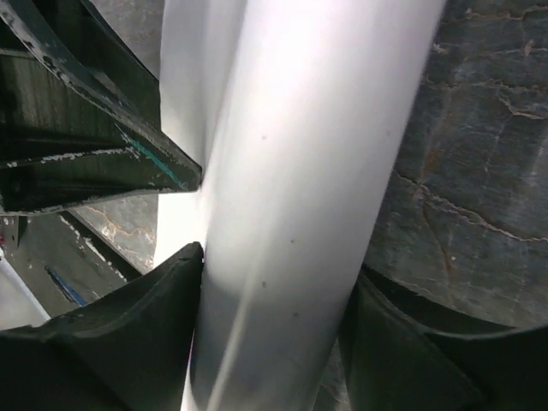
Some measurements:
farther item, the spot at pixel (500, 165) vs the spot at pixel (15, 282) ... The spot at pixel (15, 282).
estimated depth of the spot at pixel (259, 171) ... 10.4 cm.
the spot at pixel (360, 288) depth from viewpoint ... 9.9 cm.
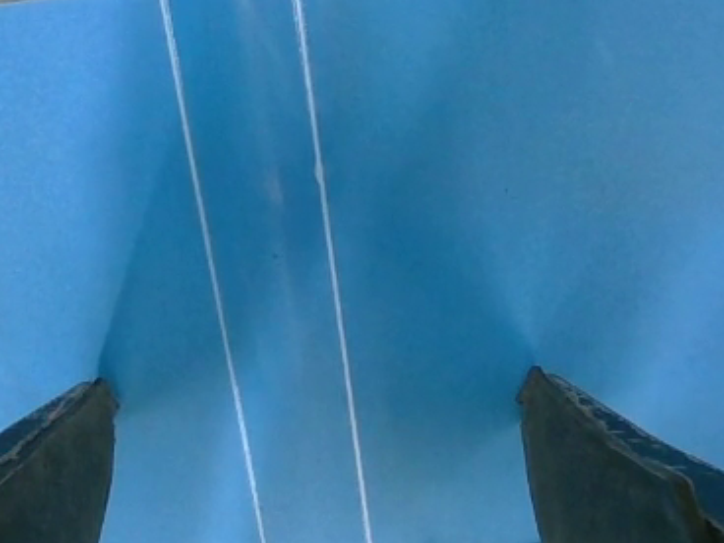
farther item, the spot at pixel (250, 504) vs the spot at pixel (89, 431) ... The spot at pixel (250, 504).
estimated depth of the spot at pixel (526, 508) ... 15.7 cm.
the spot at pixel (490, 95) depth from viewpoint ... 13.4 cm.
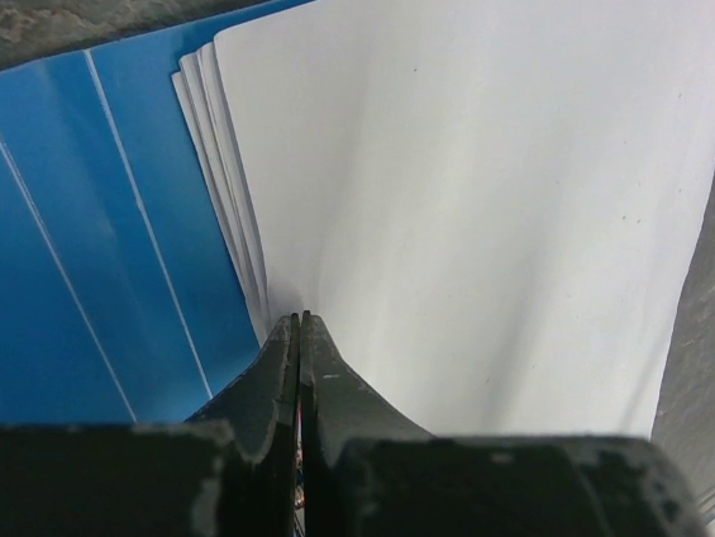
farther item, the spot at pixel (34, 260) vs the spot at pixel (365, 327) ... The spot at pixel (365, 327).
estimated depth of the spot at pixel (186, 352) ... 13.7 cm.
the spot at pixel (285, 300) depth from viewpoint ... 14.8 cm.
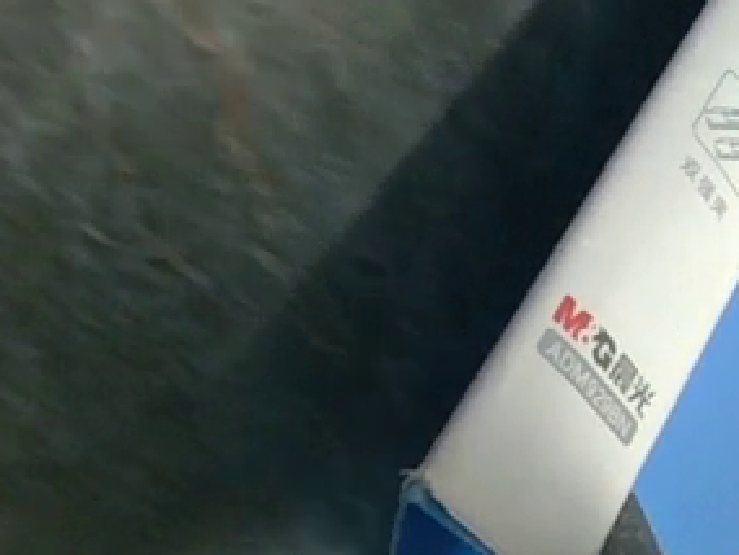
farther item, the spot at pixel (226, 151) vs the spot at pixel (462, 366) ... The spot at pixel (462, 366).
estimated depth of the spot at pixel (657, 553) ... 11.3 cm.
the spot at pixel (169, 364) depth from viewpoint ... 10.7 cm.
